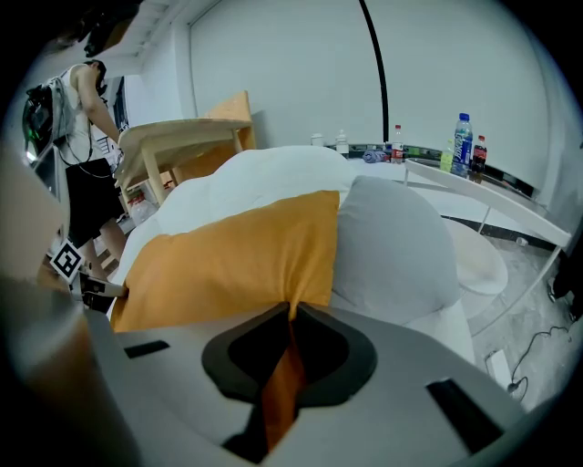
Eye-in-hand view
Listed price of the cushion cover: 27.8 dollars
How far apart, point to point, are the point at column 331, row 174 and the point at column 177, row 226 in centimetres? 47 centimeters
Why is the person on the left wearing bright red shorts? The person on the left is wearing black shorts, not bright red ones.
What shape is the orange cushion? The orange cushion is roughly rectangular.
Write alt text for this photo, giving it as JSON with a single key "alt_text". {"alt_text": "Wide-angle view of a gripper holding the edge of an orange cushion, with pale cushions behind it, bottles in the background and a person standing on the left."}
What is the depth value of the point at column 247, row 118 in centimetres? 78 centimeters
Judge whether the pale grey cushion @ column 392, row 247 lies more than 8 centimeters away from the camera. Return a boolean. true
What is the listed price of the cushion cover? The listed price of the cushion cover is 27.8 dollars.
